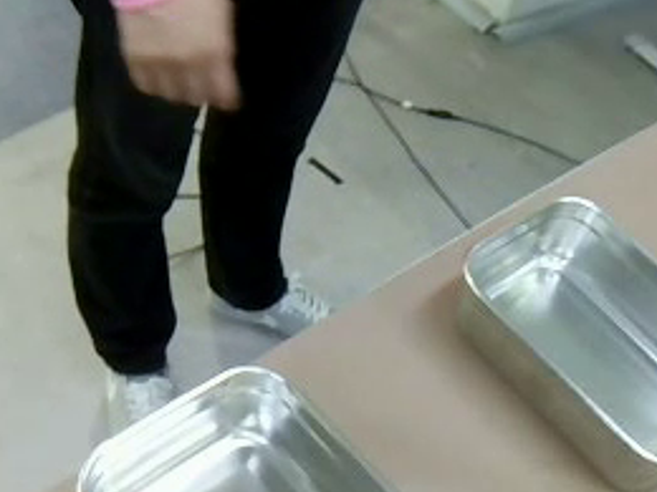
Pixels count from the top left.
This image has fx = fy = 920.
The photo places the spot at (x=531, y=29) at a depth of 2.38 metres.
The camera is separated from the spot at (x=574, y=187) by 0.68 metres.
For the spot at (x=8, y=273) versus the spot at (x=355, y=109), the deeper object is the spot at (x=355, y=109).
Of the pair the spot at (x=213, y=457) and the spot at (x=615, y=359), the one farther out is the spot at (x=615, y=359).
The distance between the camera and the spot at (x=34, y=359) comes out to 1.51 metres.
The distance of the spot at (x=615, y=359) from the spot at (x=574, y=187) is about 0.16 metres.
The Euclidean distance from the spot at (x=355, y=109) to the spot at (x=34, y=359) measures 0.92 metres.
